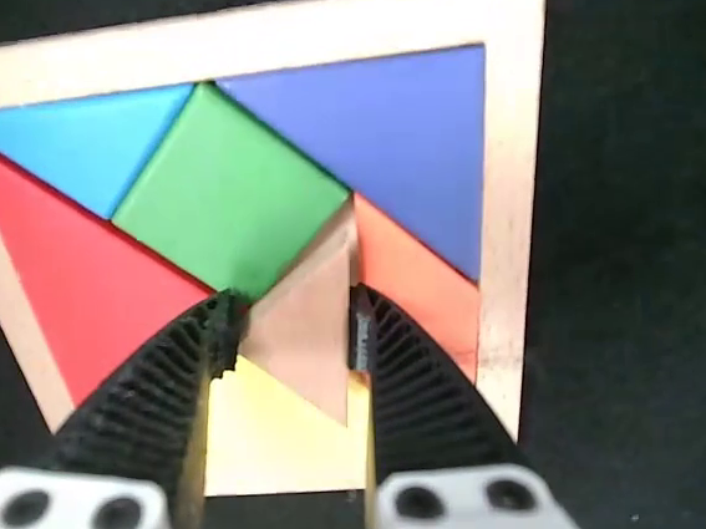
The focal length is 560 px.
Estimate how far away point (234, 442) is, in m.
0.161
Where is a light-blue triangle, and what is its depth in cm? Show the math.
Pixel: (81, 147)
Edge pixels: (74, 100), (88, 208)
Apparent span = sqrt((88 - 74)**2 + (208 - 100)**2) = 109 px
Real span ~ 2.4 cm
Distance = focal length * real span / apparent span = 560 * 2.4 / 109 = 12.3 cm
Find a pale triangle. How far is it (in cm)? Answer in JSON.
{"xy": [305, 340], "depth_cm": 13.0}
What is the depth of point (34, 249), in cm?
13.4
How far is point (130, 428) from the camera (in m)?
0.089
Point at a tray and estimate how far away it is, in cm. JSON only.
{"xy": [514, 191], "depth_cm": 12.5}
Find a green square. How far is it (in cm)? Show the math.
Pixel: (230, 203)
Edge pixels: (157, 149), (295, 255)
Apparent span = sqrt((295 - 157)**2 + (255 - 149)**2) = 174 px
Real span ~ 3.9 cm
Distance = focal length * real span / apparent span = 560 * 3.9 / 174 = 12.6 cm
